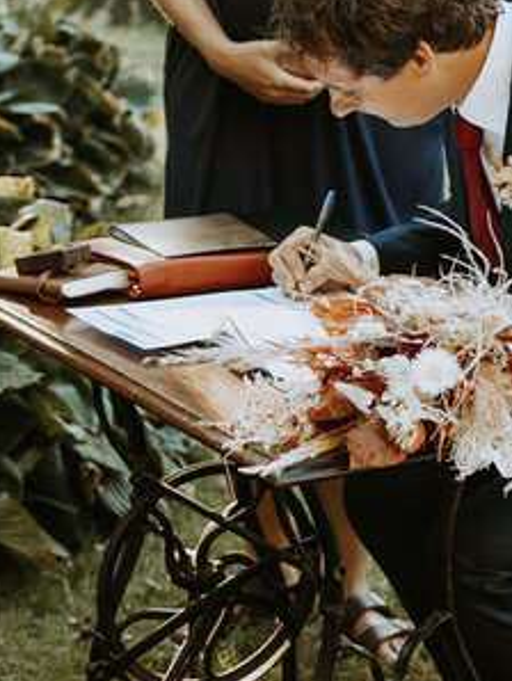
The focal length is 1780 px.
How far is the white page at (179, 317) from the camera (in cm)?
247.1
